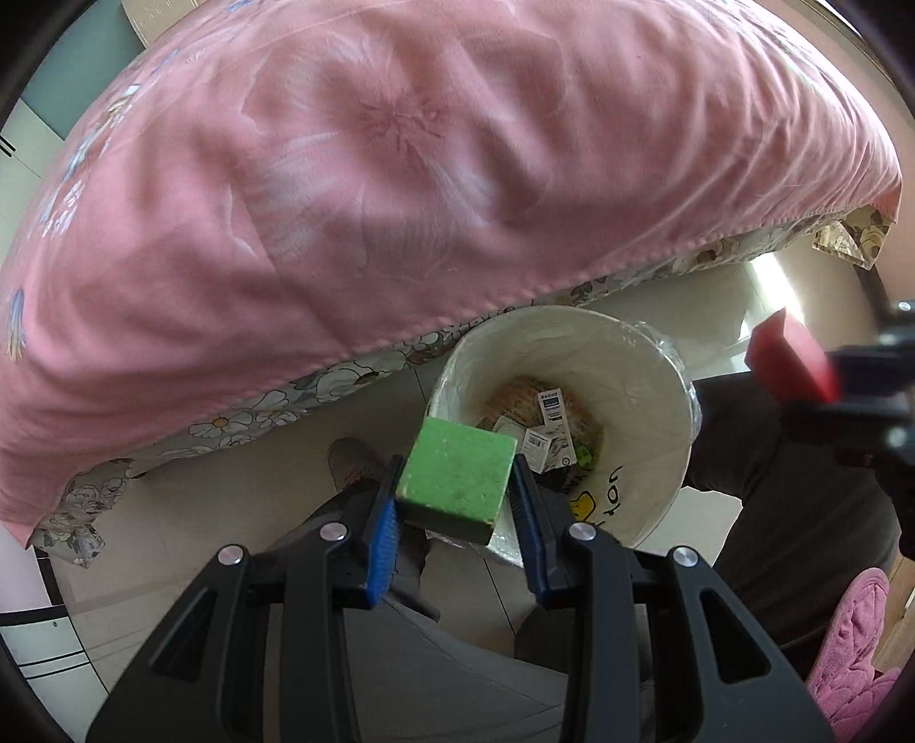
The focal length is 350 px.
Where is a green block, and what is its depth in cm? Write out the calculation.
Pixel: (455, 480)
Opposite edges: (404, 465), (505, 493)
Apparent size = sqrt((505 - 404)^2 + (493 - 465)^2) = 105 px
True size ≈ 3.0 cm
Depth = focal length * true size / apparent size = 350 * 3.0 / 105 = 10.0 cm
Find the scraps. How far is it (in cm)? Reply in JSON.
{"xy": [544, 435], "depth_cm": 50.5}
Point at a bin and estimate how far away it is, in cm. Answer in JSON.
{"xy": [647, 400], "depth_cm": 32.5}
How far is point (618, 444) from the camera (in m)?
0.425
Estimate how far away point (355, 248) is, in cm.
13.3
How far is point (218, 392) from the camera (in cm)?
17.5
